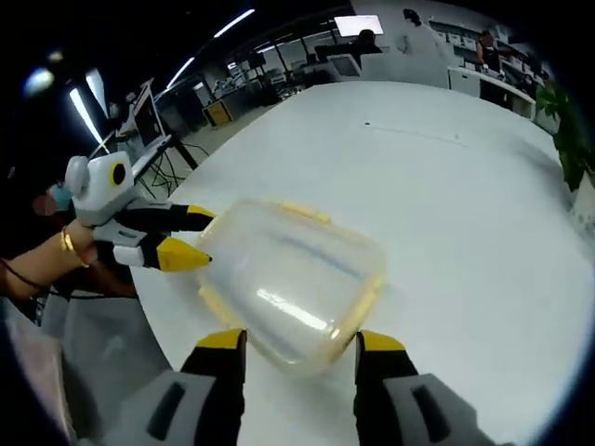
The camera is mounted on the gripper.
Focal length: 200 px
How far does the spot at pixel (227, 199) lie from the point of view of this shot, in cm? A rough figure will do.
37
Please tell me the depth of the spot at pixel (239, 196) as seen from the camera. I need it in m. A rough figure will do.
0.36
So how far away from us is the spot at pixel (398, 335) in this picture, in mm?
147
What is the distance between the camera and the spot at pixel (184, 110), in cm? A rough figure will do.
393
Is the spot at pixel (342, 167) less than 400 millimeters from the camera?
yes
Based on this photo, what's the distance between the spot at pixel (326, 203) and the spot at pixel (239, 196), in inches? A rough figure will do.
7
